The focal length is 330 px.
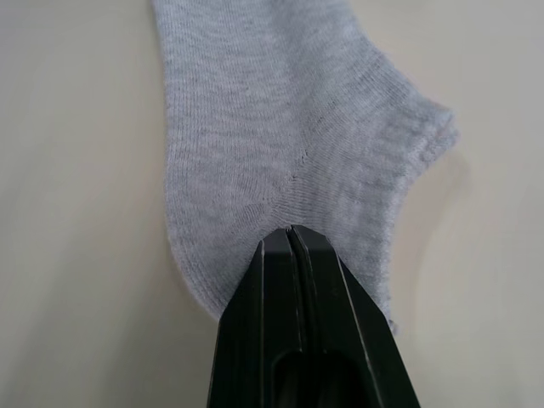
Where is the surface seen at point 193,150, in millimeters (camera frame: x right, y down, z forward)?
(-25, -16, 105)

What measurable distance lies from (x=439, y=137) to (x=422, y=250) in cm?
3.3

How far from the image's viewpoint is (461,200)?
100mm

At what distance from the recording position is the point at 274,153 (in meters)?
0.106

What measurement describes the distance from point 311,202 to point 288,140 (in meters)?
0.023

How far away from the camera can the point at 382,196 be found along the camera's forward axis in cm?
9.0

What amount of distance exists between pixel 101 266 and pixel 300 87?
87mm

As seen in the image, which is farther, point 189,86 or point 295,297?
point 189,86

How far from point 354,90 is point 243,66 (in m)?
0.043

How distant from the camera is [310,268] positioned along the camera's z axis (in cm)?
6.9

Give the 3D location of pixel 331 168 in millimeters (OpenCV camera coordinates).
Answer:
(18, -10, 100)

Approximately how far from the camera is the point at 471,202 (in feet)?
0.326

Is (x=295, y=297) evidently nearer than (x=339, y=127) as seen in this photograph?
Yes

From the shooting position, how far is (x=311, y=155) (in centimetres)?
10.4

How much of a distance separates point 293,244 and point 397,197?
0.110 ft

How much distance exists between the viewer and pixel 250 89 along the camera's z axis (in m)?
0.117

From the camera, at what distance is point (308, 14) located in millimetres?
123

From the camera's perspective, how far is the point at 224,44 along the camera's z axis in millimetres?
125

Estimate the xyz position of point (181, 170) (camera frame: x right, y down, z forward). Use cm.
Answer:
(-2.8, -1.0, 10.2)

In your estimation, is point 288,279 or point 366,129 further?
point 366,129
